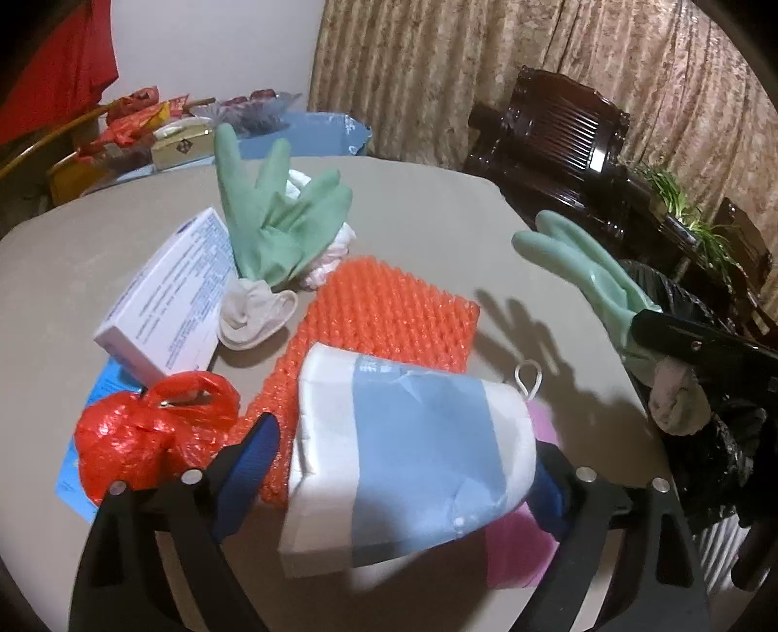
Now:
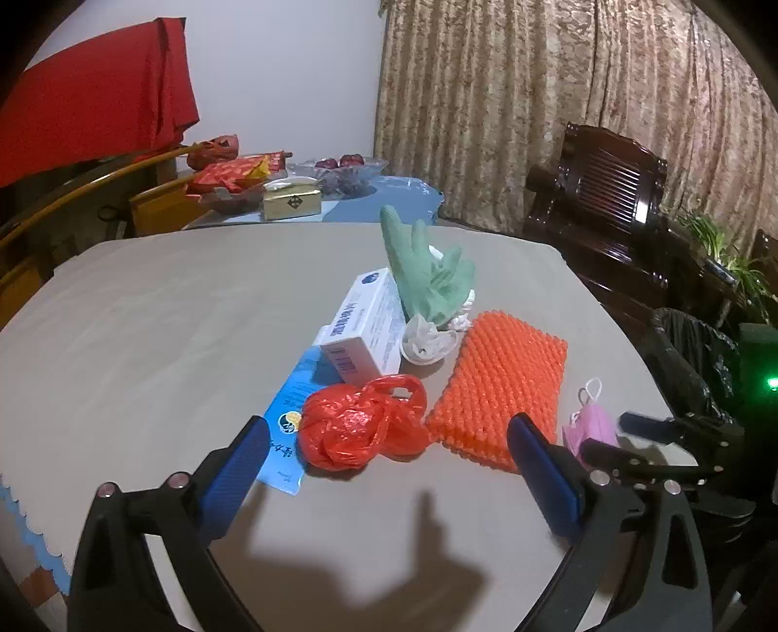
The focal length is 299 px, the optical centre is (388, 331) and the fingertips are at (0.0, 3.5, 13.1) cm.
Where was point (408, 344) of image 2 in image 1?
[221, 318]
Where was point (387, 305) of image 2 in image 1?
[193, 263]
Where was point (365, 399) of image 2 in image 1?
[127, 422]
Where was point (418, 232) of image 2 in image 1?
[271, 155]
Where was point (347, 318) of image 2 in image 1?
[128, 293]
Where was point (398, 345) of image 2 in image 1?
[212, 320]
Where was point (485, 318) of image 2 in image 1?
[343, 270]
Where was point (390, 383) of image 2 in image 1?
[176, 387]
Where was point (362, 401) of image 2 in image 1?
[122, 427]
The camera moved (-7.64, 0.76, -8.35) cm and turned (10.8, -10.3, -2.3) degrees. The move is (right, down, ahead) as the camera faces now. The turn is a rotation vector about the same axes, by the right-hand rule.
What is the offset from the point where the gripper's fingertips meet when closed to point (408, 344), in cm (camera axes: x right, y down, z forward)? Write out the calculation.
In image 1: (221, 318)
Lens distortion: too large to triangulate
Depth by eye ≈ 23.3 cm
Right of the camera = (x - centre x) × depth / focal length = (408 - 388) × 23.3 / 299 = 1.6 cm
Down from the camera = (y - centre y) × depth / focal length = (344 - 331) × 23.3 / 299 = 1.0 cm
From the fingertips = (right, down, depth) - fingertips = (1.6, 1.0, 23.3) - (0.0, 3.5, 13.1) = (1.6, -2.5, 10.2) cm
Between the fingers? no
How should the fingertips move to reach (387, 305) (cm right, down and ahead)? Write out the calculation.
In image 1: (193, 263)
Lens distortion: too large to triangulate
Depth by eye ≈ 23.6 cm
Right of the camera = (x - centre x) × depth / focal length = (387 - 388) × 23.6 / 299 = -0.1 cm
Down from the camera = (y - centre y) × depth / focal length = (305 - 331) × 23.6 / 299 = -2.1 cm
From the fingertips = (right, down, depth) - fingertips = (-0.1, -2.1, 23.6) - (0.0, 3.5, 13.1) = (-0.1, -5.6, 10.5) cm
Between the fingers? no
